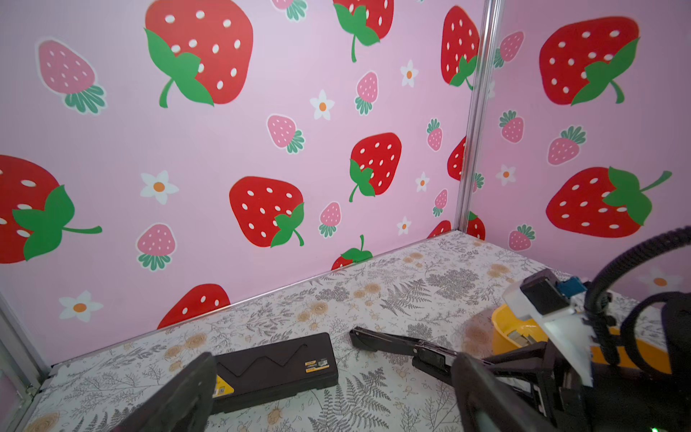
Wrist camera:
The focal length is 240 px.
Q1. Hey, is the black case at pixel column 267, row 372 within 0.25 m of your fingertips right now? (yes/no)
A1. no

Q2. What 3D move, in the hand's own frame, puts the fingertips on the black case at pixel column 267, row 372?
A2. left by 0.108 m; down by 0.289 m; forward by 0.193 m

